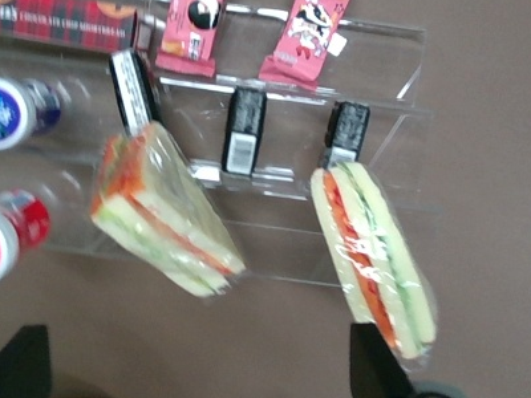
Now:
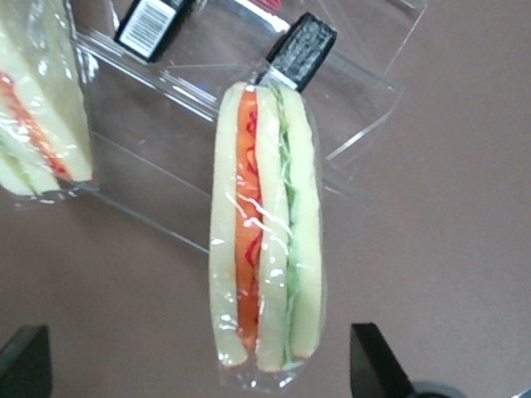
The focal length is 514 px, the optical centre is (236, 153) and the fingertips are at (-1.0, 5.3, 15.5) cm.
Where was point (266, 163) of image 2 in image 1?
[358, 224]
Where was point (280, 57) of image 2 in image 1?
[337, 138]
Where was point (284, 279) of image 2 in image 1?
[399, 297]
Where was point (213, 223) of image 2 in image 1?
[338, 274]
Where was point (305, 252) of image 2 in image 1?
[406, 274]
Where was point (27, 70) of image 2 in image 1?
[194, 228]
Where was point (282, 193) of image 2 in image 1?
[376, 241]
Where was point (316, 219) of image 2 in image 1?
[405, 249]
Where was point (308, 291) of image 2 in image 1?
[417, 298]
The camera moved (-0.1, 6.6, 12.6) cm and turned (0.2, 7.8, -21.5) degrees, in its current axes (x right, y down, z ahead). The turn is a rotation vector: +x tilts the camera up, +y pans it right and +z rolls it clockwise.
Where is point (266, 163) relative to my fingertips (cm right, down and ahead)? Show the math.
Same point in image 1: (358, 224)
Lens distortion: small
With the camera's turn undone = (358, 224) rotated by (-0.2, -7.8, 21.5) degrees = (254, 251)
Parallax in y = 251 − 163 = 88 px
Pixels from centre = 251 − 153 = 98 px
Depth = (focal length × move down − pixels from centre × move ahead) ÷ parallax = (514 × 6.6 − 98 × 12.6) ÷ 88 = (3392.4 − 1234.8) ÷ 88 = 2157.6 ÷ 88 = 24.5 cm
Right of the camera = (x − centre x) × depth ÷ focal length = (266 − 236) × 24.5 ÷ 514 = 1.4 cm
Down from the camera = (y − centre y) × depth ÷ focal length = (163 − 153) × 24.5 ÷ 514 = 0.5 cm
Offset = (right, down, depth) − fingertips = (1.4, 0.5, 24.5) − (-1.0, 5.3, 15.5) = (2.4, -4.8, 9.0) cm
Between the fingers? no
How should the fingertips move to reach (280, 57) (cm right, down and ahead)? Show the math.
Same point in image 1: (337, 138)
Lens distortion: small
With the camera's turn undone = (337, 138) rotated by (-0.2, -7.8, 21.5) degrees = (266, 165)
Parallax in y = 165 − 57 = 108 px
Pixels from centre = 165 − 153 = 12 px
Depth = (focal length × move down − pixels from centre × move ahead) ÷ parallax = (514 × 6.6 − 12 × 12.6) ÷ 108 = (3392.4 − 151.2) ÷ 108 = 3241.2 ÷ 108 = 30.0 cm
Right of the camera = (x − centre x) × depth ÷ focal length = (280 − 236) × 30.0 ÷ 514 = 2.6 cm
Down from the camera = (y − centre y) × depth ÷ focal length = (57 − 153) × 30.0 ÷ 514 = -5.6 cm
Offset = (right, down, depth) − fingertips = (2.6, -5.6, 30.0) − (-1.0, 5.3, 15.5) = (3.6, -10.9, 14.5) cm
Between the fingers? no
